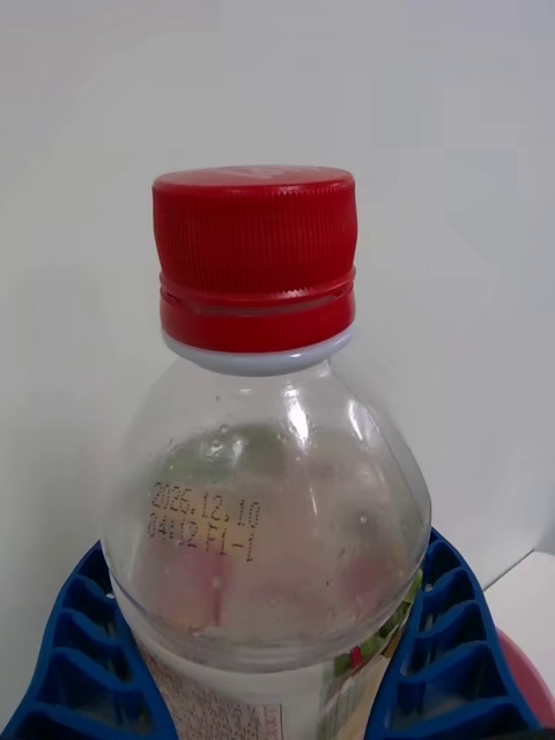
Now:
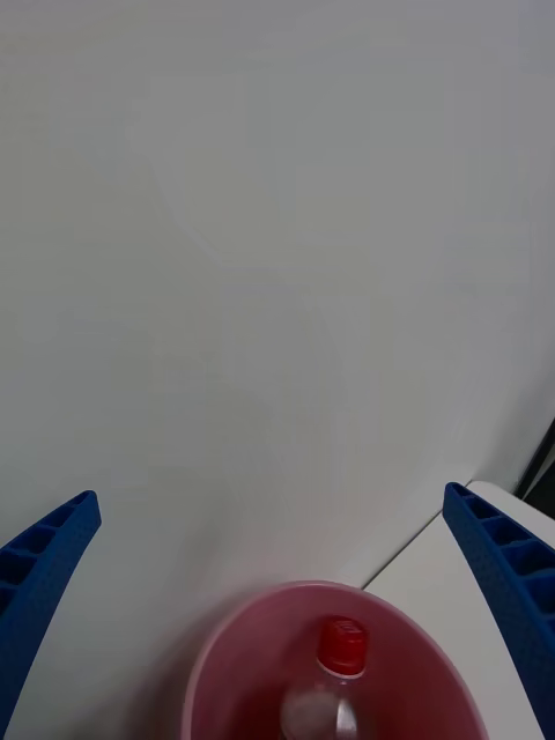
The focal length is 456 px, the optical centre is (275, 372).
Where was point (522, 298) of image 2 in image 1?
out of view
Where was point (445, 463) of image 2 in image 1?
[506, 510]
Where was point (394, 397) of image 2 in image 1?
[465, 432]
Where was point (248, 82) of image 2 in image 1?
[385, 203]
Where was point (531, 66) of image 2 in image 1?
out of view
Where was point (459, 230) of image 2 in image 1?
[517, 301]
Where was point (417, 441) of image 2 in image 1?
[482, 479]
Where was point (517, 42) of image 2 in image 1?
out of view
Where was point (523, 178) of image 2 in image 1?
out of view
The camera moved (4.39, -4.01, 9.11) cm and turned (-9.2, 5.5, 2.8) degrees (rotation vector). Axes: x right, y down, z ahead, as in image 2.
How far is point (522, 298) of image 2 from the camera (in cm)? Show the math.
In image 1: out of view, so can't triangulate
Depth ≈ 46.5 cm
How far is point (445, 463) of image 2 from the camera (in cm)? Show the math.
In image 1: (506, 510)
Lens distortion: small
With the camera's turn undone = (506, 510) rotated by (9.2, -5.5, -2.8) degrees = (451, 420)
Shift in y = 420 − 463 = -43 px
Pixels from centre = 420 − 372 = 48 px
Depth = (focal length × move down − pixels from centre × move ahead) / shift = (456 × (-4.01) − 48 × 9.11) / (-43) = (-1828.56 − 437.28) / (-43) = -2265.84 / (-43) = 52.7 cm
